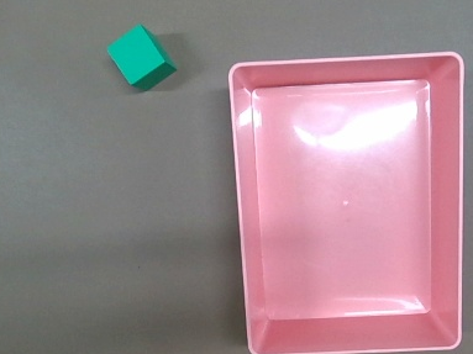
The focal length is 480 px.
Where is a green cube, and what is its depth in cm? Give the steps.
Position in the image: (145, 62)
Endpoints: (121, 72), (160, 45)
Apparent size = √((160 - 121)² + (72 - 45)²) = 47 px
Physical size ≈ 5.5 cm
Distance from the camera = focal length × physical size / apparent size = 480 × 5.5 / 47 = 56.2 cm
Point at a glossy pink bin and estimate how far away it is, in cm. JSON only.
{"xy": [347, 142], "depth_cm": 59.8}
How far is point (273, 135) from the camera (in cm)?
59.9
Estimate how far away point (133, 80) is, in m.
0.54
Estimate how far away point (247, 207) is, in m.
0.55
